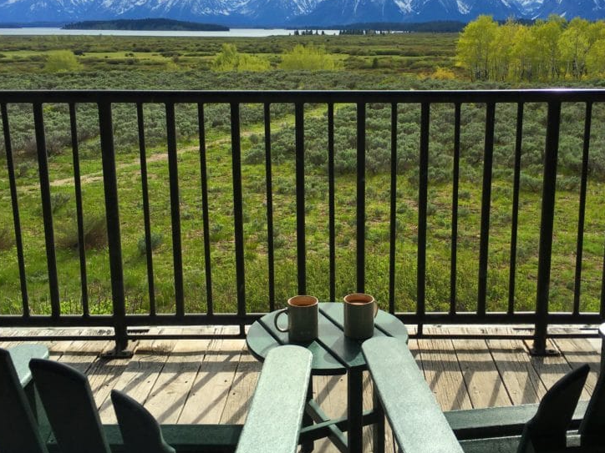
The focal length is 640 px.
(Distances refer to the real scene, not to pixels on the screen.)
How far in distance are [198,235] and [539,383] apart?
17.6ft

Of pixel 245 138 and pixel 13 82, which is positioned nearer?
pixel 245 138

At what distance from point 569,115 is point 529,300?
43.6 ft

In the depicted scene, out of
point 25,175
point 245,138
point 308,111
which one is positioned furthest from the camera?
point 308,111

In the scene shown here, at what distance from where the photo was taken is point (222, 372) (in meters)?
2.61

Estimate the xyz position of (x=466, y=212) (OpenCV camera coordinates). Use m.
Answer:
(2.06, -0.18, 7.92)

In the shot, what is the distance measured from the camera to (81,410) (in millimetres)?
882

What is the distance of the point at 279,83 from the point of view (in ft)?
93.1

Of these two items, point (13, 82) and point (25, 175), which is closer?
point (25, 175)

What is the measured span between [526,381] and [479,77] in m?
53.6

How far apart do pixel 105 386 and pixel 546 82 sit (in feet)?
153

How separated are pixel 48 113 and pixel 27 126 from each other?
2.76 m

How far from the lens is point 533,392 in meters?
2.40

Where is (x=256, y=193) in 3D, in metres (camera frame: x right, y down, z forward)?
(-0.64, -0.48, 9.20)

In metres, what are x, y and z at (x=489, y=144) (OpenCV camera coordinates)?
(0.78, -0.34, 2.62)

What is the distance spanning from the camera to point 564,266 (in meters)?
6.08

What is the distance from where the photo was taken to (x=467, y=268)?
18.7 feet

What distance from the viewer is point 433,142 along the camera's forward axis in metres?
13.0

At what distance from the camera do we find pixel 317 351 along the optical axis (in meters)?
1.75

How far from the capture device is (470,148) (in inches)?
469

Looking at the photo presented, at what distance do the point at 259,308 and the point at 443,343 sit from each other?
1994 millimetres

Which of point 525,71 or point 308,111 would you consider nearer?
point 308,111

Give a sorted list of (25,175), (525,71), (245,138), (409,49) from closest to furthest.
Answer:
(25,175) < (245,138) < (525,71) < (409,49)
